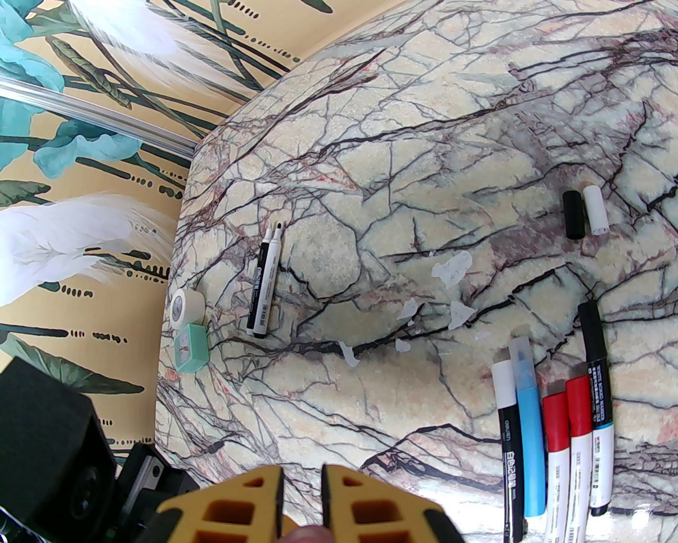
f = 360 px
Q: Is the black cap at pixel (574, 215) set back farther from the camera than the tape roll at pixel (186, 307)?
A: no
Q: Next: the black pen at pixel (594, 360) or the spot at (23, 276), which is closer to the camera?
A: the black pen at pixel (594, 360)
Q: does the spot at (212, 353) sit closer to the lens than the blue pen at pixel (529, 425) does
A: no
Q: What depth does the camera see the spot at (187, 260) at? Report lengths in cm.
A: 63.7 cm
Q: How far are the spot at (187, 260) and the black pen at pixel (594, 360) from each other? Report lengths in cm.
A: 62.7 cm
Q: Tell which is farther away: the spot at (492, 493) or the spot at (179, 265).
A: the spot at (179, 265)
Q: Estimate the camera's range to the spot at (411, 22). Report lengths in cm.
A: 33.9 cm
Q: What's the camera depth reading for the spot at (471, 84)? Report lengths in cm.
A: 26.9 cm
